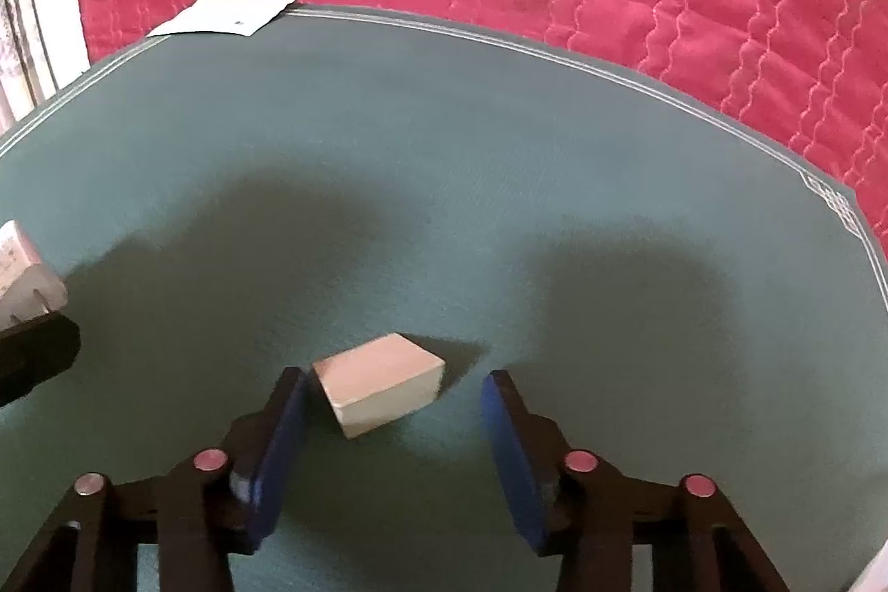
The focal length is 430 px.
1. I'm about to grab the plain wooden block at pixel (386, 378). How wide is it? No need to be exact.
~3 centimeters
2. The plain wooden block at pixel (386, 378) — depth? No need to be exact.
~11 centimeters
